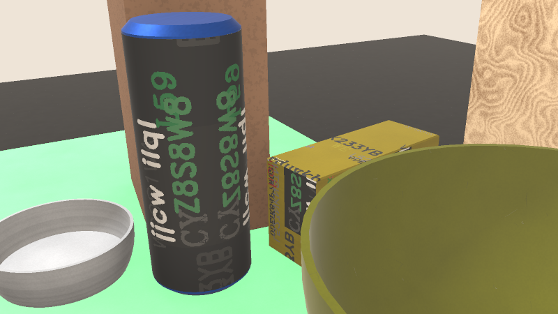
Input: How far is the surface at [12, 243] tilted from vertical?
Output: 16°
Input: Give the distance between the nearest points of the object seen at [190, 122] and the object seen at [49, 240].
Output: 1 cm
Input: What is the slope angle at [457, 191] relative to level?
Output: 77°
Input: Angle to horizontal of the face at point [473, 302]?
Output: 45°
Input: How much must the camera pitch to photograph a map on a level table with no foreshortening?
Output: 68°
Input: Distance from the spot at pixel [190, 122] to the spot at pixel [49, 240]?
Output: 14 cm
